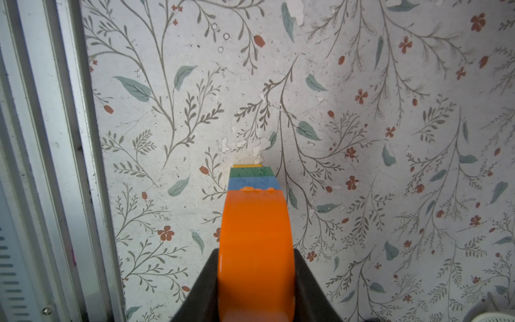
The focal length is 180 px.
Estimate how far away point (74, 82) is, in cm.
16.5
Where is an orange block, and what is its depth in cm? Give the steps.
Pixel: (256, 264)
Endpoints: (219, 255), (293, 255)
Size in pixels = 293 - 219 = 74 px
True size ≈ 3.3 cm
Depth = focal length * true size / size in pixels = 180 * 3.3 / 74 = 8.0 cm
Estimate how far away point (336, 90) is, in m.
0.19
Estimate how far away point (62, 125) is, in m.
0.17
